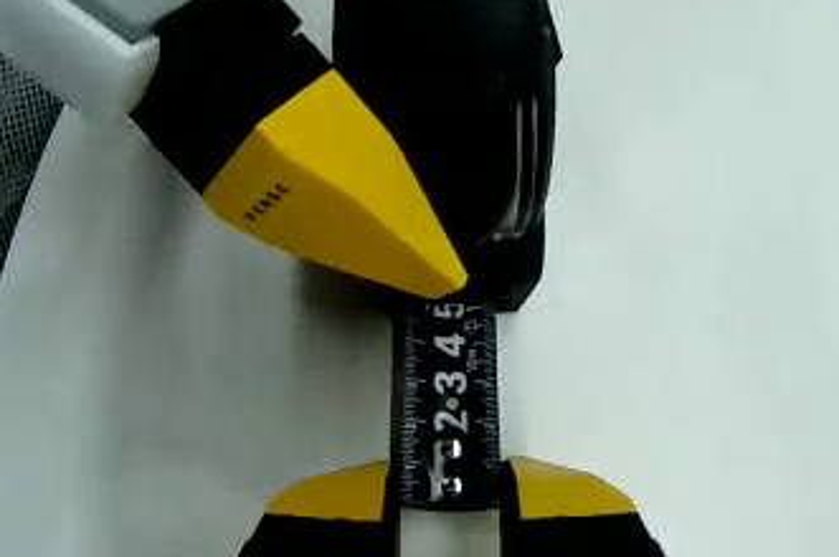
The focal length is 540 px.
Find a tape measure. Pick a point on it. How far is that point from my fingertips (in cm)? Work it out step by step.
Where the fingertips would meet: pixel (472, 456), depth ≈ 12.5 cm
Tape measure: pixel (442, 421), depth ≈ 11.4 cm
Ahead = object depth − fingertip depth = 11.4 − 12.5 = -1.1 cm
Right of the fingertips ≈ -0.7 cm
Down from the fingertips ≈ -1.4 cm
Total distance = √(ahead² + right² + down²) = √((-1.1)² + (-0.7)² + (-1.4)²) = 1.9 cm
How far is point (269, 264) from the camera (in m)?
0.156
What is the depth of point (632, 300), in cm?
14.7
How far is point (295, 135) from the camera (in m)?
0.080
